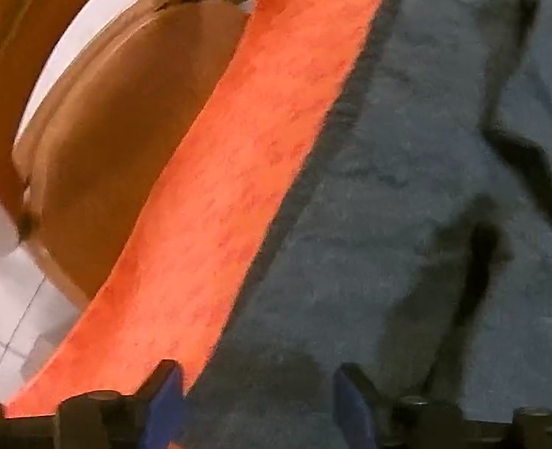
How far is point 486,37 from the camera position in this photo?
0.246 metres

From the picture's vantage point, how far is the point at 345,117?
0.206 meters

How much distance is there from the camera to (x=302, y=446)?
166 mm

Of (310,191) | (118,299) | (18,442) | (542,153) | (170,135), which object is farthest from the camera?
(170,135)

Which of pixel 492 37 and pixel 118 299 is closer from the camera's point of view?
pixel 492 37

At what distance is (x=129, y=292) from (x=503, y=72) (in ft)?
1.020

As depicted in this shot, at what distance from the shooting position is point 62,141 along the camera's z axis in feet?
1.625

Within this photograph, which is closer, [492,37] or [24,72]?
[492,37]

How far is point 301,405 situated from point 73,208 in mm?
387

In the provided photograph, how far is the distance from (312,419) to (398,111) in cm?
11.9

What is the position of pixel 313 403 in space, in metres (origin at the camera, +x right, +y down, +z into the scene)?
(0.012, 0.057, 0.170)

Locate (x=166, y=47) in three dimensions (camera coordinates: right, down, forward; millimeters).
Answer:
(-117, -190, 560)

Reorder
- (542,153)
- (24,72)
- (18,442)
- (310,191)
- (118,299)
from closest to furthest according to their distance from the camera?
(18,442) < (310,191) < (542,153) < (24,72) < (118,299)

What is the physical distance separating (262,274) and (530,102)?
0.506ft

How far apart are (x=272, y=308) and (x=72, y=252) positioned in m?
0.369

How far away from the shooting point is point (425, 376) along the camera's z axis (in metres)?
0.195

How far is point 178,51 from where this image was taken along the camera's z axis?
566 mm

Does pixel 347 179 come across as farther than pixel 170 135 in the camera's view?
No

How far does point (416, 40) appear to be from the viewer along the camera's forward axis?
0.224 metres

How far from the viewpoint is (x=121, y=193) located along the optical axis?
0.518 meters

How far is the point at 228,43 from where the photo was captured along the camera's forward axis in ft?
1.954

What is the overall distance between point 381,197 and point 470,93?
7.5 cm

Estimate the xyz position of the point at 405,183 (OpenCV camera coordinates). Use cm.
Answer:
(4.8, -1.5, 20.2)
